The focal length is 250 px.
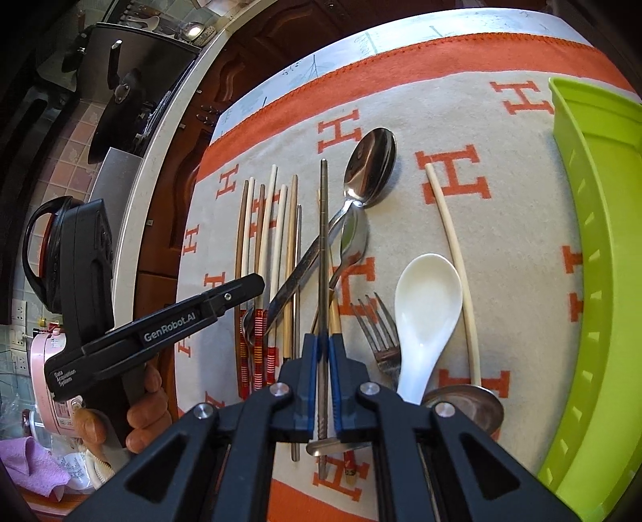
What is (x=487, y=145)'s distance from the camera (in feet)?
0.41

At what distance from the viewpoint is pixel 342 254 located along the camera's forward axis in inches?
6.41

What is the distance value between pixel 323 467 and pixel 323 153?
0.884ft

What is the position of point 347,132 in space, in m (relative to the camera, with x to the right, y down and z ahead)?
(0.022, -0.131, 0.196)

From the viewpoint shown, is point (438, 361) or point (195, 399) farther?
point (195, 399)

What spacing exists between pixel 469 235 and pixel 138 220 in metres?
0.47

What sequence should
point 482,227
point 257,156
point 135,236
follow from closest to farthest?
1. point 482,227
2. point 257,156
3. point 135,236

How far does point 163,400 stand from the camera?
0.13 meters

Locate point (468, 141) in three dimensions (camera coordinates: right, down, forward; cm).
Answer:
(10.5, -9.6, 13.4)

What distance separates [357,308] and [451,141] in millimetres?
141

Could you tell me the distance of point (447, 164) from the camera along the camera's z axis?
14.3 cm

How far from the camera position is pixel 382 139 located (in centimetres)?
14.8

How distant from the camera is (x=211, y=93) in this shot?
463 millimetres

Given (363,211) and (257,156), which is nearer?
(363,211)

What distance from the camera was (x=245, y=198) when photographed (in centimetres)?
26.0

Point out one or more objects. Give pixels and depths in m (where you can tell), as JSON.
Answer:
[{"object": "fork", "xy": [377, 333], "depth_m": 0.155}, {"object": "white ceramic spoon", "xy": [425, 305], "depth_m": 0.138}, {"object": "green tray", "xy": [594, 241]}, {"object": "metal chopstick", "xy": [323, 224]}, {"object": "lone pale chopstick", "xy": [459, 257], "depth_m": 0.131}, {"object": "cloth", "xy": [502, 257], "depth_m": 0.117}]

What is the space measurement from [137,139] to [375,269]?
2.086 ft

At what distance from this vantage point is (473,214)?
13.0 centimetres
